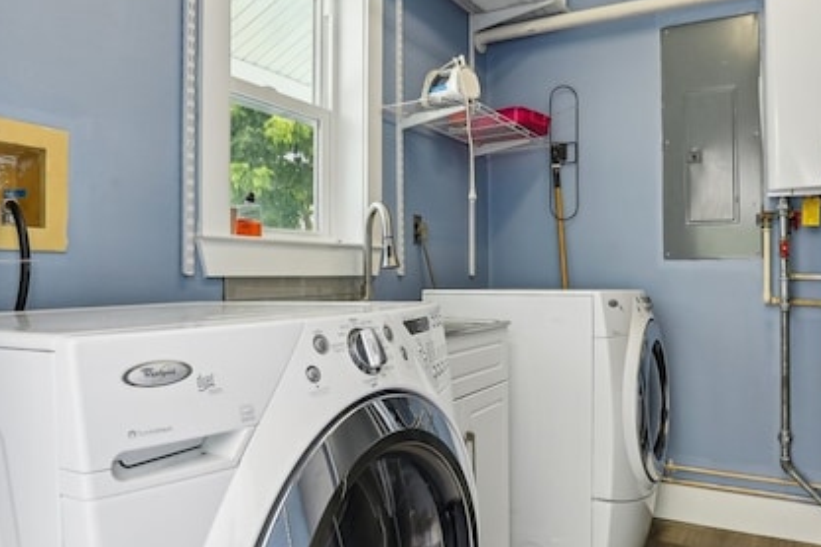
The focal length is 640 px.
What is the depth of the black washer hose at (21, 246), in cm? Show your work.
Edges: (15, 199), (25, 310)
True size ≈ 22.0 cm
Apparent size = √((25 − 15)² + (310 − 199)²) = 111 px
Depth = focal length × true size / apparent size = 640 × 22.0 / 111 = 126.8 cm
